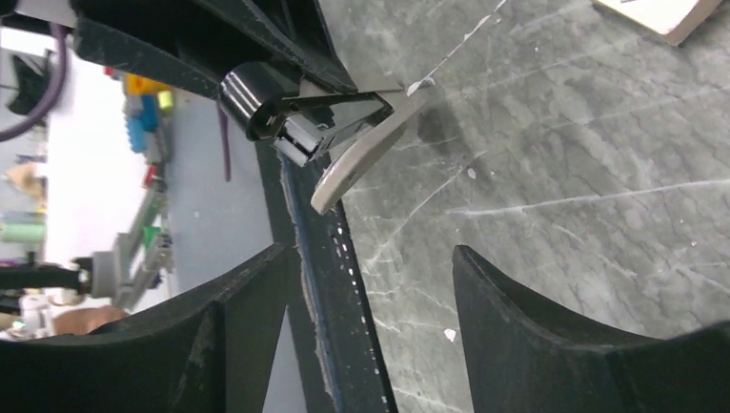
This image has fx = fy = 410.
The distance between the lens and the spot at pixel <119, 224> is 2.35m.
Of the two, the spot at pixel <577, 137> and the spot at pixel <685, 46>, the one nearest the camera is the spot at pixel <685, 46>.
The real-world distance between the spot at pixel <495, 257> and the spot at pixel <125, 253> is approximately 0.98m.
